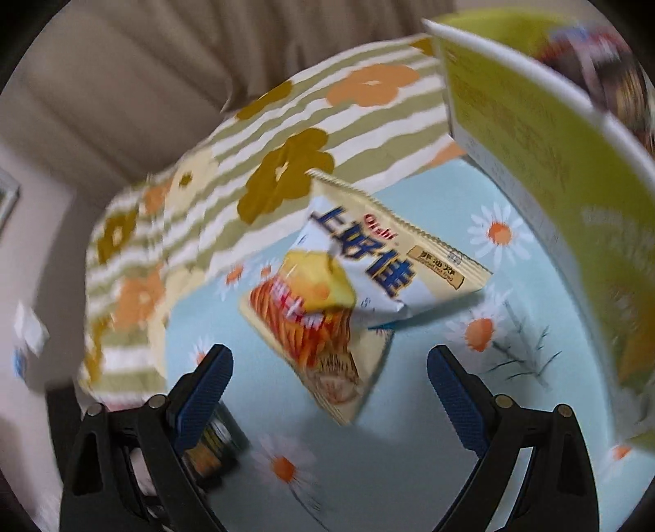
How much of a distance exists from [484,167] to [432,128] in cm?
39.5

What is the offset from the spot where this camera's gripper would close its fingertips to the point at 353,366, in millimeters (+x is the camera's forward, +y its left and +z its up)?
(16, -14, -17)

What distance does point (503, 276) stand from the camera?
0.486 ft

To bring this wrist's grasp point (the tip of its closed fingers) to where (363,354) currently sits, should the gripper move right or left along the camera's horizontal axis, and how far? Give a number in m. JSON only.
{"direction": "right", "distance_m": 0.020}

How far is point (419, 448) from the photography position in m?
0.132

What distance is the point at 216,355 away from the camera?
0.099 metres

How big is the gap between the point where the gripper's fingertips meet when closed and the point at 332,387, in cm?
3.0

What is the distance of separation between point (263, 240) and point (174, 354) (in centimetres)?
30.2

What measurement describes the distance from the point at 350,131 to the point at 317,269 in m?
0.559

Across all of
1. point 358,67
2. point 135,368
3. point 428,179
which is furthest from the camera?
point 358,67

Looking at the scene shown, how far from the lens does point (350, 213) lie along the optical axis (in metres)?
0.134

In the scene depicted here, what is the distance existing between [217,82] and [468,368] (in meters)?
1.326

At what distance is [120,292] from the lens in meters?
0.638

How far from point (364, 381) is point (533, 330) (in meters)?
0.123

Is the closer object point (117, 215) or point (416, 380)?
point (416, 380)

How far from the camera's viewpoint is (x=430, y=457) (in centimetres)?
12.6

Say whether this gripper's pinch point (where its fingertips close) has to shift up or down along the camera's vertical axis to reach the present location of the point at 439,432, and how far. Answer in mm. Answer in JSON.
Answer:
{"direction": "down", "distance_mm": 65}

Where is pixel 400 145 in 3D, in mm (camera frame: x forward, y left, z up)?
(468, -153, 287)

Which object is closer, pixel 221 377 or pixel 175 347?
pixel 221 377

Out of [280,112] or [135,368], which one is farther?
[280,112]

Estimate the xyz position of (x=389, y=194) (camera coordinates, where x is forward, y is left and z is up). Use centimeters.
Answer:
(21.7, -5.5, 7.8)

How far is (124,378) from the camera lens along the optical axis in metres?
0.488

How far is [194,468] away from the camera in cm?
14.0

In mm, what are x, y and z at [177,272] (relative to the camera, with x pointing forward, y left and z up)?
(602, 416, 18)

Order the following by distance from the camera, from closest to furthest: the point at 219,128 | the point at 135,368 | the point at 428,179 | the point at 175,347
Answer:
the point at 428,179 < the point at 175,347 < the point at 135,368 < the point at 219,128

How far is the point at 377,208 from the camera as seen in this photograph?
5.34 inches

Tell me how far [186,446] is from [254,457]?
0.491 feet
